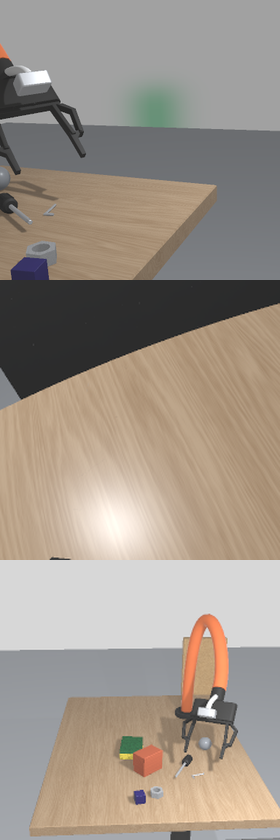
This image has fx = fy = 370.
When you look at this picture and think about how far things are from the camera, which would you say is nearer, point <132, 547> or point <117, 456>?
point <132, 547>
Find the depth of point <81, 397>. Use centimeters.
26.2
Distance of point <201, 465> from the lens? Use centimeters.
20.5
